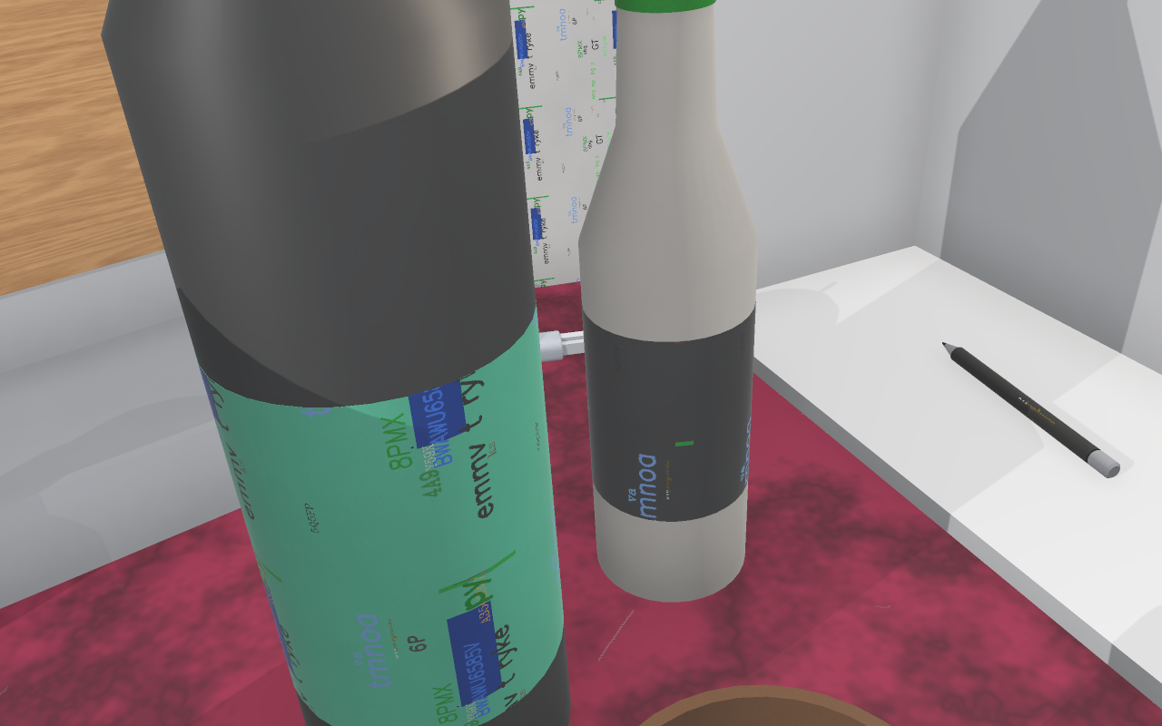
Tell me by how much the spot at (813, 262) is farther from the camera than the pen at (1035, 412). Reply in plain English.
About 0.139 metres.

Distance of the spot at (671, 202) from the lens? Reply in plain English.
Its depth is about 0.303 metres.

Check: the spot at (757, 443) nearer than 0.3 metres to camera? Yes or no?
No

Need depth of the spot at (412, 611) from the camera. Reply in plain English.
Its depth is about 0.258 metres.

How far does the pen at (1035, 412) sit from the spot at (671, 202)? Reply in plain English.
Around 0.237 metres, point to point.

